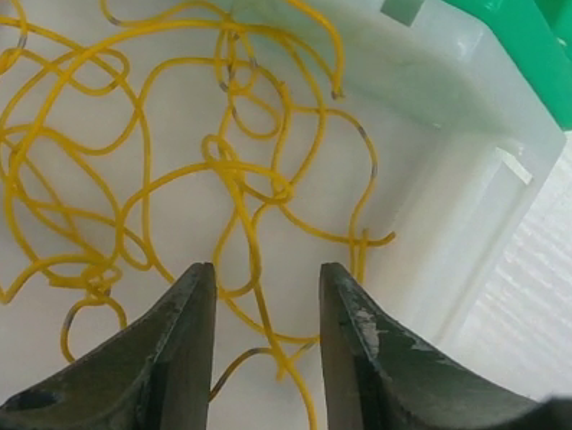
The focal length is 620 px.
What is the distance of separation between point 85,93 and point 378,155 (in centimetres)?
9.4

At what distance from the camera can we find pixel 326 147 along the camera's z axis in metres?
0.194

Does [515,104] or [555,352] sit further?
[555,352]

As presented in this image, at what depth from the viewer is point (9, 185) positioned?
0.199m

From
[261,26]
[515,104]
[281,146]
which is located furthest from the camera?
[281,146]

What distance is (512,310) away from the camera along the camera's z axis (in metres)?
0.199

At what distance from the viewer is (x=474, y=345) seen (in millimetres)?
200

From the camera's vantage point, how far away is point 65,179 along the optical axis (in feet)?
0.650

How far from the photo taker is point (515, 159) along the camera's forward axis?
6.17 inches

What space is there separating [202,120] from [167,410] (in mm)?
129

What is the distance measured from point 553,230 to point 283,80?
0.319 feet

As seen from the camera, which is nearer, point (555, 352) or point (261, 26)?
point (261, 26)

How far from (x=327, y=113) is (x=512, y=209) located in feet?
0.208

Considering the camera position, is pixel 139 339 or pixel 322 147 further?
pixel 322 147

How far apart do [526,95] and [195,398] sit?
97 mm

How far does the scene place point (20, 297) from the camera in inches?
8.10

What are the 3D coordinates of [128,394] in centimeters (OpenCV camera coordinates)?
(-1.9, 2.1, 7.4)

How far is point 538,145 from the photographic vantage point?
0.157m

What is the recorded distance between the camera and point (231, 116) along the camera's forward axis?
0.638ft

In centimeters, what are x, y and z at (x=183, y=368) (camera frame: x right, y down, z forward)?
(-1.5, 2.3, 9.4)

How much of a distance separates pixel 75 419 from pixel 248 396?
146 millimetres

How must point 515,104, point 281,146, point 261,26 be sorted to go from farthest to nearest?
1. point 281,146
2. point 261,26
3. point 515,104

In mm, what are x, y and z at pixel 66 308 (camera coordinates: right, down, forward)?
(-73, 31, 205)
